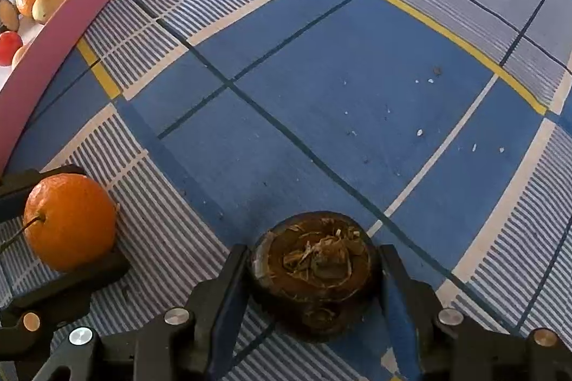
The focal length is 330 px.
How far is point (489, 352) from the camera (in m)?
0.061
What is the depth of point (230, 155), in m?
0.141
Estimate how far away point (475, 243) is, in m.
0.124
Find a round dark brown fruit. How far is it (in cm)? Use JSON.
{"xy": [314, 268], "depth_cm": 10.1}
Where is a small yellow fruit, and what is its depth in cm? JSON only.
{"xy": [50, 2], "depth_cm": 16.3}
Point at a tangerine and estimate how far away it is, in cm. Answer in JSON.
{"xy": [74, 215], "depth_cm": 9.9}
